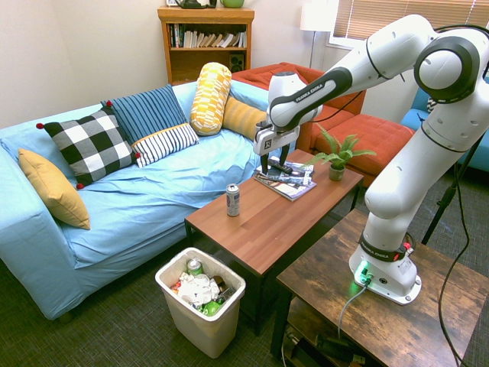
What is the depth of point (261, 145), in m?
0.989
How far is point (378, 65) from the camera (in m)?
0.678
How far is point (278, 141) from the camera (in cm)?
103.9
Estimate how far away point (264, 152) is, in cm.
101.6
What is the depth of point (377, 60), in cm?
67.2
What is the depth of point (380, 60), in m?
0.670
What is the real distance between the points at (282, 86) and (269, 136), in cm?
16.4
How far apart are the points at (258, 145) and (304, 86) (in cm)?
22.9
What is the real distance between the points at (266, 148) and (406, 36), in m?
0.503
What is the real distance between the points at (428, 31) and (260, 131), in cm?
50.2
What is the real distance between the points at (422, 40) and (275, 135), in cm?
49.0
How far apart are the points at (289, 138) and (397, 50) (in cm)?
47.8
